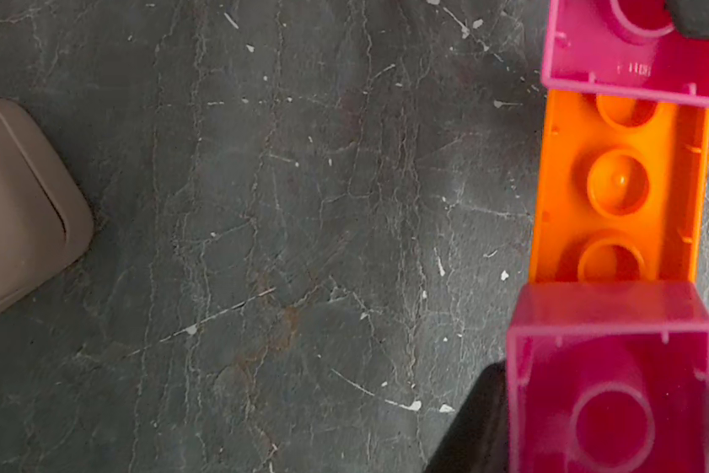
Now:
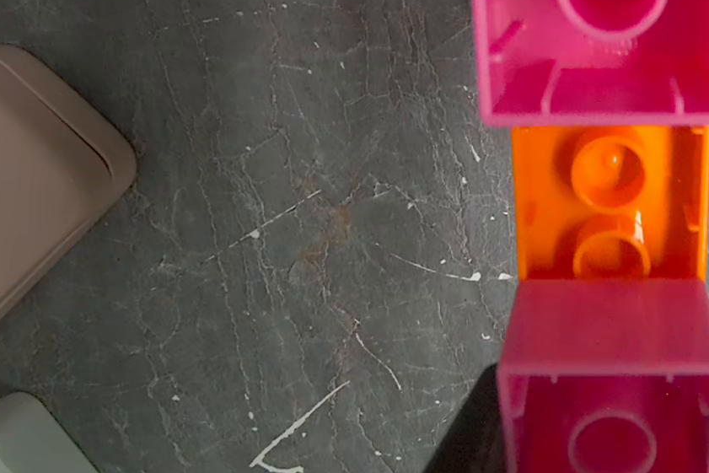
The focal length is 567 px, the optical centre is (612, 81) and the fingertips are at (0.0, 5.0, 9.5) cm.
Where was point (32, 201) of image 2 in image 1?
out of view
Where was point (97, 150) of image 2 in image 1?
[60, 213]
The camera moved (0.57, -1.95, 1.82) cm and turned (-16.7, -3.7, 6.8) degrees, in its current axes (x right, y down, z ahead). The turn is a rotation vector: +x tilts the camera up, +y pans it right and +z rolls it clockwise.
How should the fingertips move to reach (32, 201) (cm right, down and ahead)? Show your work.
Same point in image 1: out of view, so can't triangulate
Depth ≈ 20.2 cm
Right of the camera ≈ -20.7 cm
Down from the camera ≈ 4.0 cm
From the fingertips = (right, down, depth) - fingertips = (-20.7, 4.0, 20.2) - (0.0, 5.0, 9.5) = (-20.7, -1.0, 10.7) cm
Between the fingers? no
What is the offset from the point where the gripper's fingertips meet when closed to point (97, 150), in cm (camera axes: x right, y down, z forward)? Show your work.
Same point in image 1: (60, 213)
Lens distortion: small
Corrected for the turn = (60, 213) rotated by (16.7, 3.7, -6.8) degrees = (154, 99)
Parallax in x = 154 - 97 = 57 px
Pixels from centre = 154 - 612 = -458 px
Depth = (focal length * move right - pixels from centre * move ahead) / parallax = (567 * 0.57 - (-458) * 1.82) / 57 = (323.19 - (-833.56)) / 57 = 1156.75 / 57 = 20.3 cm
Right of the camera ≈ -18.5 cm
Down from the camera ≈ 2.3 cm
From the fingertips = (right, down, depth) - fingertips = (-18.5, 2.3, 20.3) - (0.0, 5.0, 9.5) = (-18.5, -2.7, 10.8) cm
Between the fingers? no
